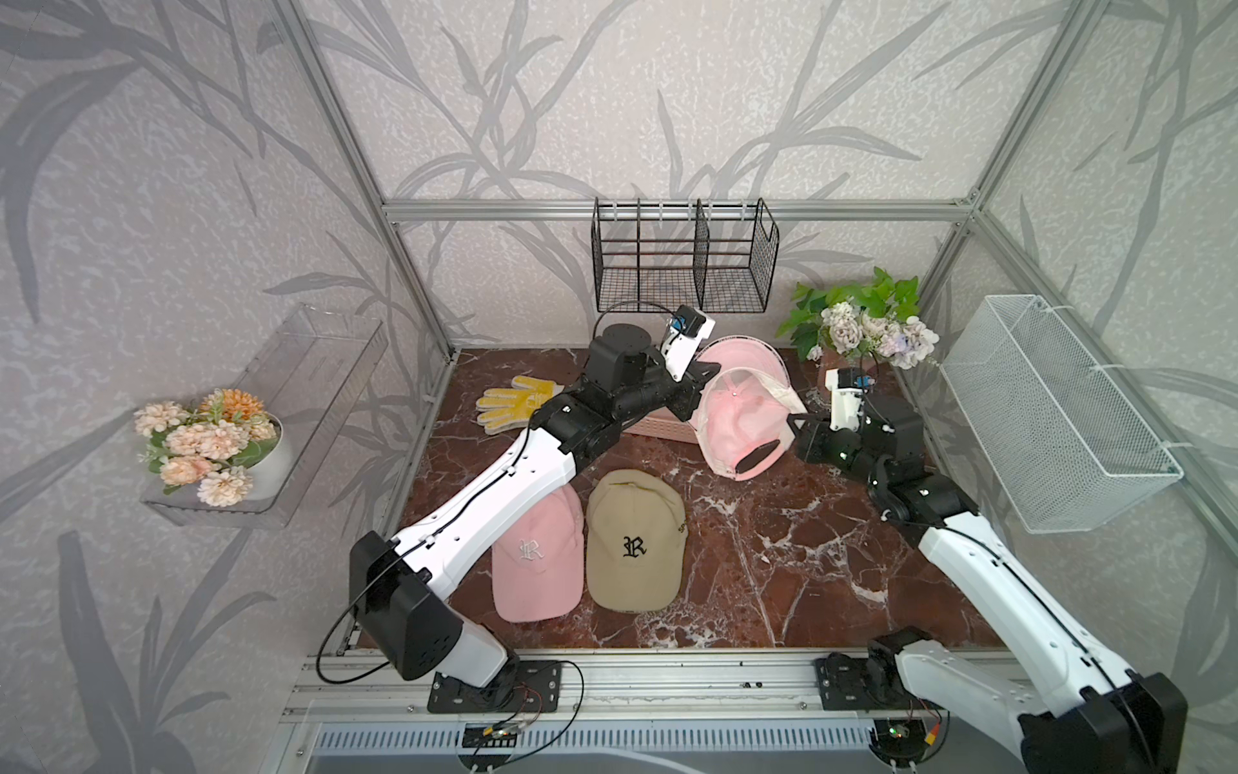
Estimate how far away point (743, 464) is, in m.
1.019
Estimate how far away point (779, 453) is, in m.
0.795
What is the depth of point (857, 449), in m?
0.639
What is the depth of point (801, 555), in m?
0.893
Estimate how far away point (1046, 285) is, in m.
0.801
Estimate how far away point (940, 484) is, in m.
0.557
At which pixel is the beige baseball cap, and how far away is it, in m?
(636, 524), 0.830 m
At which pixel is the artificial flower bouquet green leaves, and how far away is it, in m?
(879, 317), 0.870 m
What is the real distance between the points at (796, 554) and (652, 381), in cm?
51.1
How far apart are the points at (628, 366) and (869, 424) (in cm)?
30.9
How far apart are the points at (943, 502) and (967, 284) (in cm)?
68.6
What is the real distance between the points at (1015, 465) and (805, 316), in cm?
51.2
